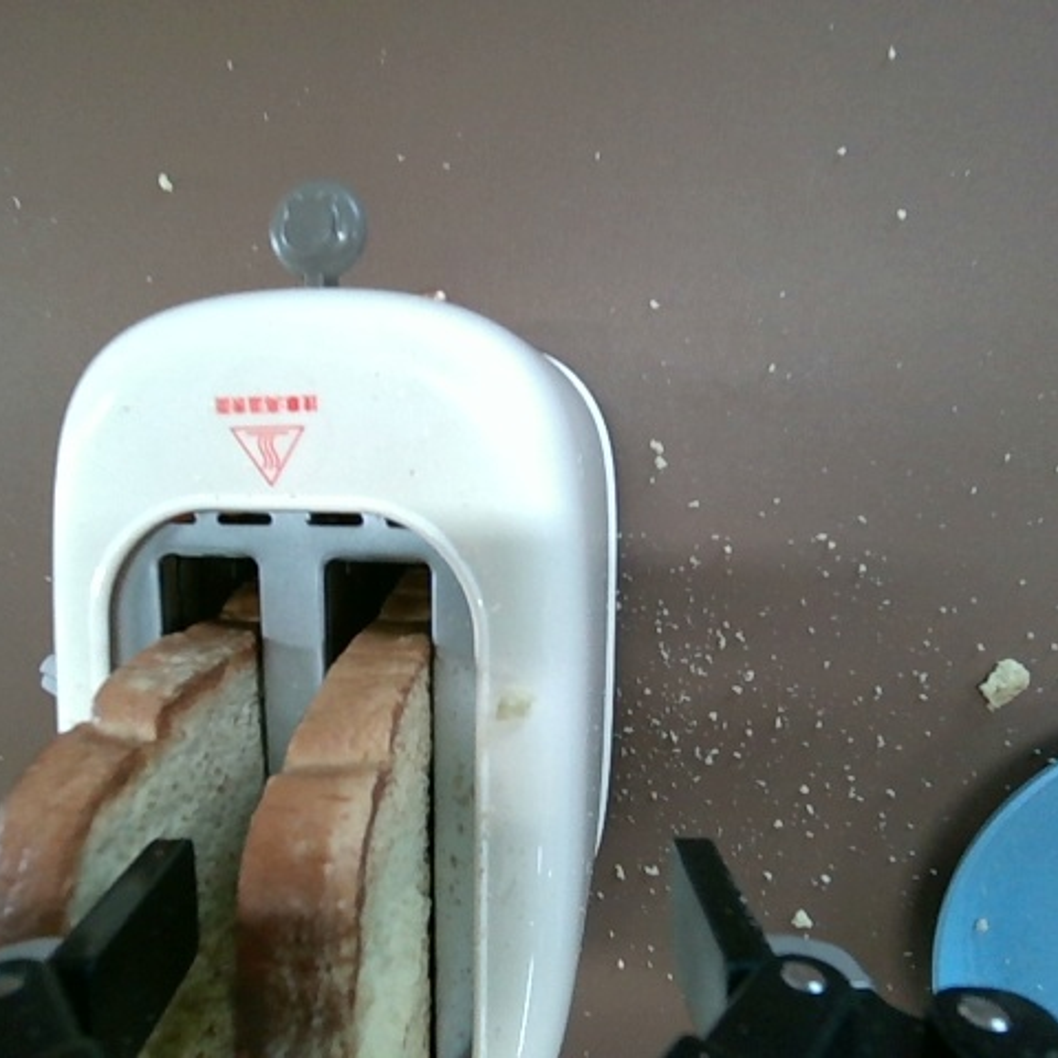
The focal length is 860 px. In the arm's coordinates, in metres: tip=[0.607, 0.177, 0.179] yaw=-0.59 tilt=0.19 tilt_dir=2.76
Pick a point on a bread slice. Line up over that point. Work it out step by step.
Bread slice: pixel (351, 849)
Going straight down, the gripper lands at: (434, 861)
Gap right in the image ~ -0.005 m
Gap up in the image ~ 0.017 m
Image right, in the arm's axes = (cos(yaw), sin(yaw)) = (cos(-0.59), sin(-0.59)) = (0.831, -0.556)
Image up, in the arm's axes = (-sin(yaw), cos(yaw)) = (0.556, 0.831)
Move = gap right * image right + gap up * image up = -0.005 * (0.831, -0.556) + 0.017 * (0.556, 0.831) = (0.005, 0.017) m
Goal = tip + move = (0.607, 0.177) + (0.005, 0.017) = (0.612, 0.194) m
Distance to move = sqrt(0.005**2 + 0.017**2) = 0.018 m
Lined up to begin with (within 0.02 m)? 0.018 < 0.02, so yes
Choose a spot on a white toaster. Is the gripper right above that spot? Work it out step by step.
White toaster: pixel (338, 477)
Going straight down, the gripper lands at: (434, 861)
Gap right in the image ~ -0.027 m
Gap up in the image ~ 0.072 m
Image right, in the arm's axes = (cos(yaw), sin(yaw)) = (cos(-0.59), sin(-0.59)) = (0.831, -0.556)
Image up, in the arm's axes = (-sin(yaw), cos(yaw)) = (0.556, 0.831)
Move = gap right * image right + gap up * image up = -0.027 * (0.831, -0.556) + 0.072 * (0.556, 0.831) = (0.018, 0.075) m
Goal = tip + move = (0.607, 0.177) + (0.018, 0.075) = (0.625, 0.252) m
Distance to move = sqrt(0.018**2 + 0.075**2) = 0.077 m
Lined up (within 0.02 m)? 0.077 >= 0.02, so no
